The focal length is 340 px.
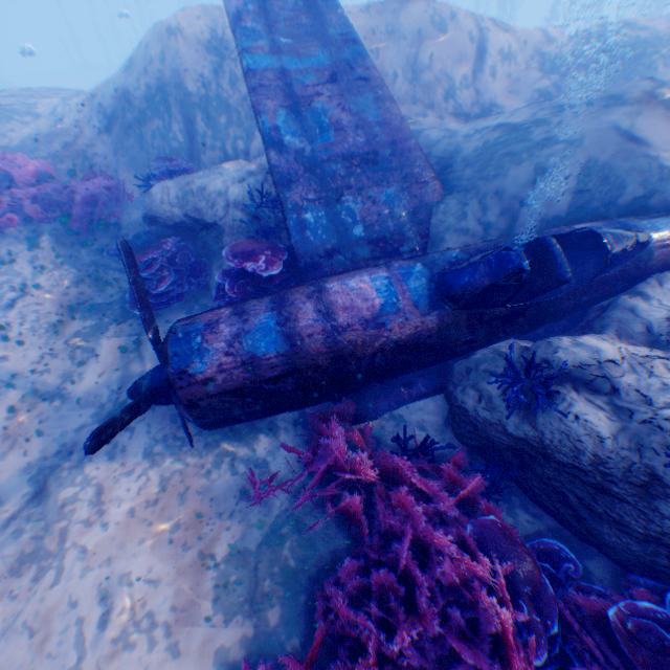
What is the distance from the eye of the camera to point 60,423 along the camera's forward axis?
4500 millimetres

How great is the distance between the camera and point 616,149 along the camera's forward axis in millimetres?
4344

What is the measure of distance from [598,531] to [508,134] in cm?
539

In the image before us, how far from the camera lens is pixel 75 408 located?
15.3ft

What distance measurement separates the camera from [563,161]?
15.0 ft

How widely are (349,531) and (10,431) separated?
14.9 ft

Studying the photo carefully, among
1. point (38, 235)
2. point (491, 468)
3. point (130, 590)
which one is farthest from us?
point (38, 235)

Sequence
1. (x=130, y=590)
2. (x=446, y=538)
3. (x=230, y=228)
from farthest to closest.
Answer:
1. (x=230, y=228)
2. (x=130, y=590)
3. (x=446, y=538)

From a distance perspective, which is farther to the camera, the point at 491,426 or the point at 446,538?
the point at 491,426

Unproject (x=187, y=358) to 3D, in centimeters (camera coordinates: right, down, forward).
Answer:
(-151, 24, 344)

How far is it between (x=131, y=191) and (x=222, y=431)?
666 centimetres

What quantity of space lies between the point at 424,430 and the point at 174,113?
863 cm

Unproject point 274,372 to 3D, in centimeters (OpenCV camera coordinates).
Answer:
(-63, 39, 349)

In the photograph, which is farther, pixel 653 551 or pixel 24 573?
pixel 24 573

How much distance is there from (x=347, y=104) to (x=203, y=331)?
4.39 meters

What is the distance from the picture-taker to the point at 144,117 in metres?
7.82

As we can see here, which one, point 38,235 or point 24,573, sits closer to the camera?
point 24,573

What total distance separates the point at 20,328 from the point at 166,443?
390cm

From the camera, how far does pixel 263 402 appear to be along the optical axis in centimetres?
369

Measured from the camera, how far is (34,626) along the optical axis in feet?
9.83

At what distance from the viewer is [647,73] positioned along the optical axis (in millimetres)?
6785

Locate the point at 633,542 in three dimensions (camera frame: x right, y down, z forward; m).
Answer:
(2.80, 1.94, 3.13)

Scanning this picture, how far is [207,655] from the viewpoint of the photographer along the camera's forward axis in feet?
9.37
